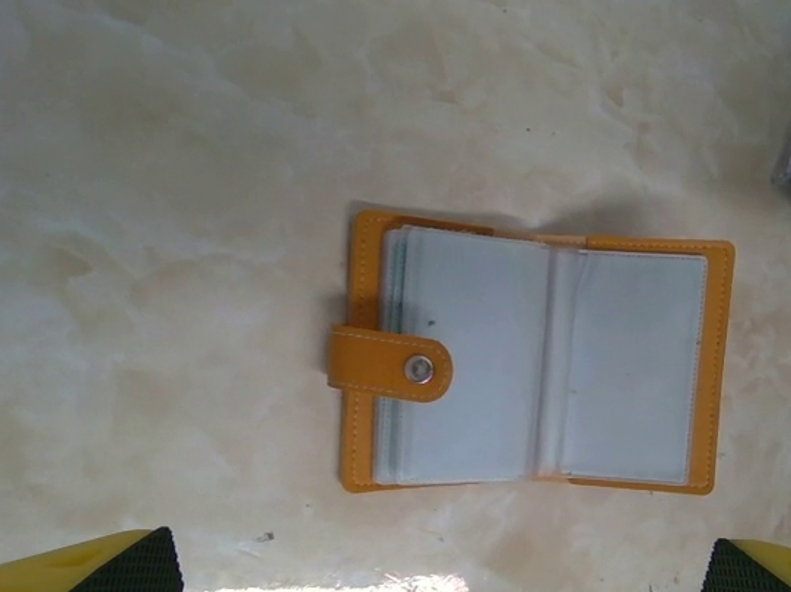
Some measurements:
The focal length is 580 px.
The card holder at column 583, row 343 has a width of 9.8 cm.
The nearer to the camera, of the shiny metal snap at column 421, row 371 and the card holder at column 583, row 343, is the shiny metal snap.
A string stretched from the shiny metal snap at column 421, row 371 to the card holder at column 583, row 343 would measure 8.5 cm.
